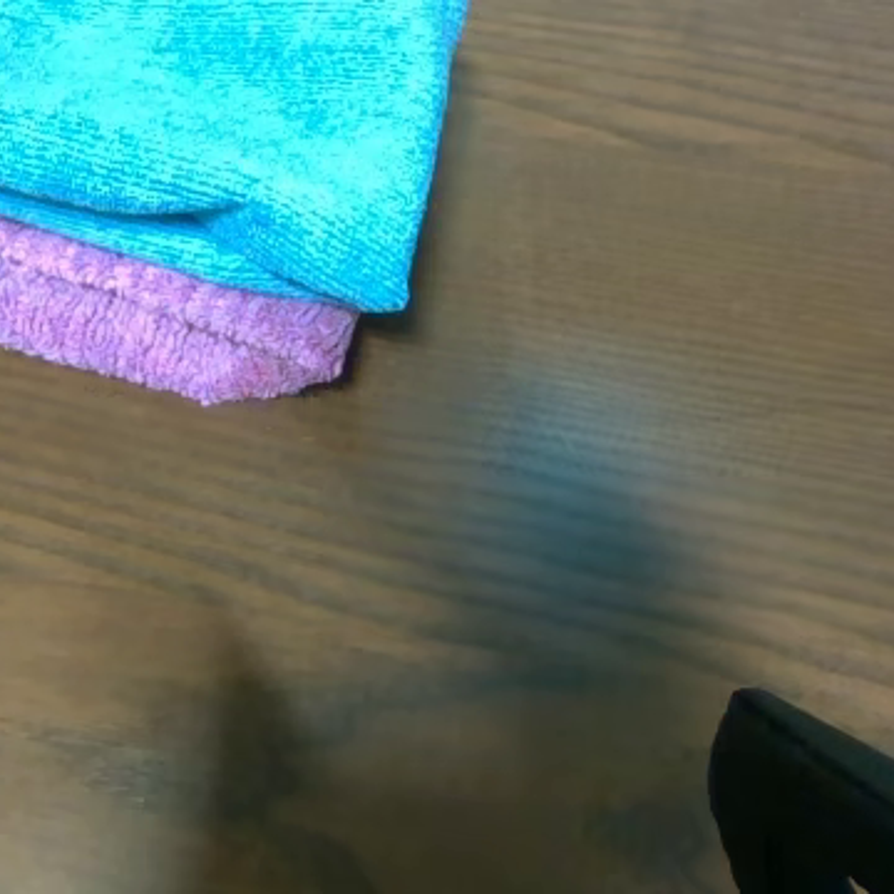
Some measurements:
left or right to line up w/ the pink-purple cloth @ [110, 314]?
=> left
Gripper aimed at the fuzzy blue cloth @ [192, 132], within 0.04 metres?
=> no
Where along the depth axis is the pink-purple cloth @ [110, 314], counting from the camera? I need it in m.
=> 0.215
Teleop check — nudging the hand 0.2 metres forward, would it still be short of the fuzzy blue cloth @ [192, 132]?
=> no
